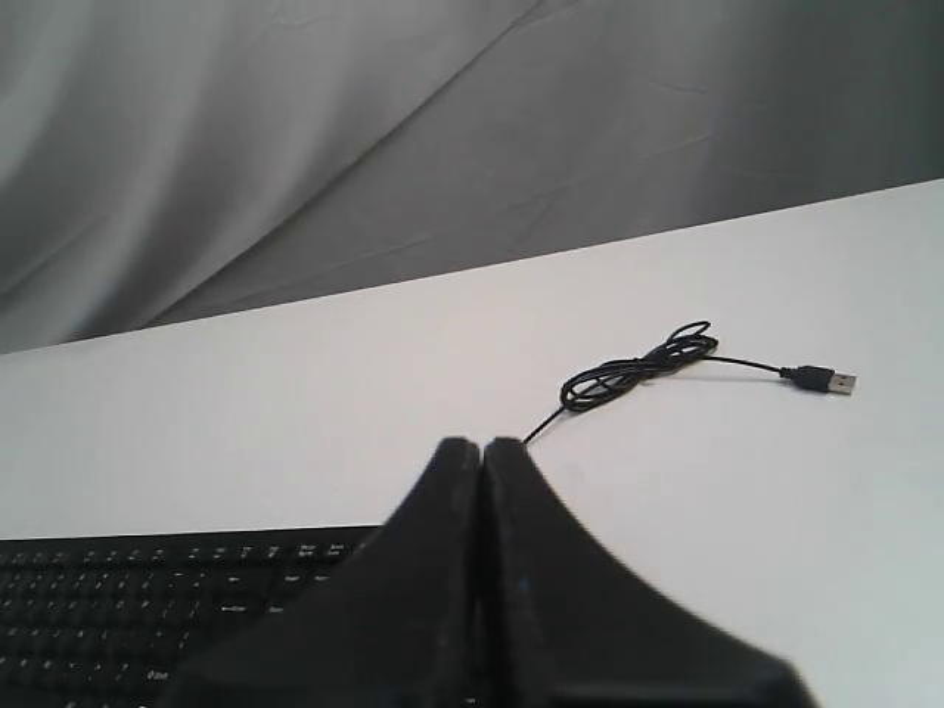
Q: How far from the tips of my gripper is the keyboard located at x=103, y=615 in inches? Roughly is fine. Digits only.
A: 15
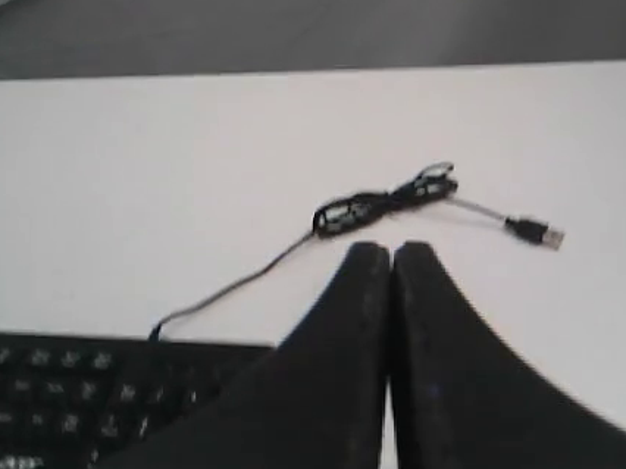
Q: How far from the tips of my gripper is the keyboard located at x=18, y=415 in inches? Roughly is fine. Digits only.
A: 14
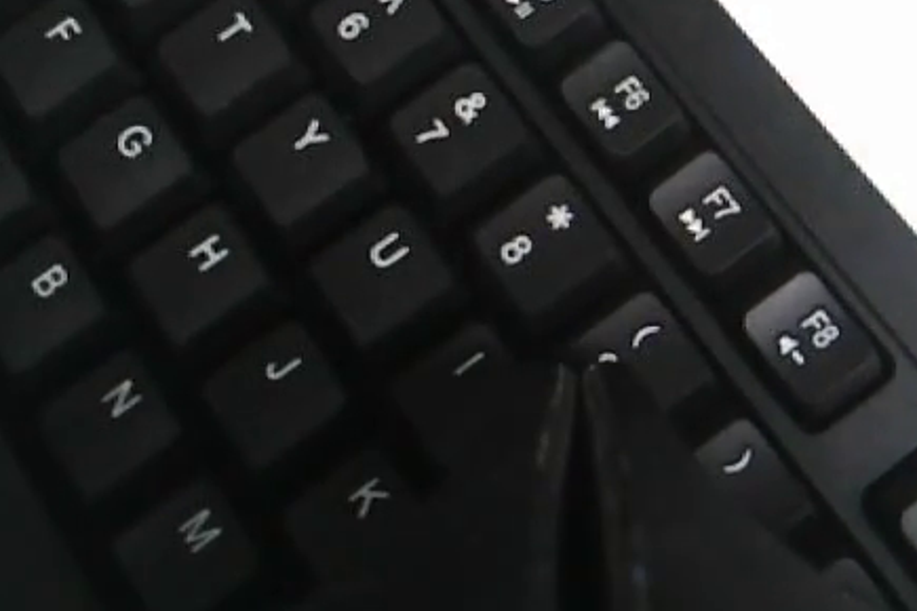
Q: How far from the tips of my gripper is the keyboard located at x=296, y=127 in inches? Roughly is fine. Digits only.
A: 2
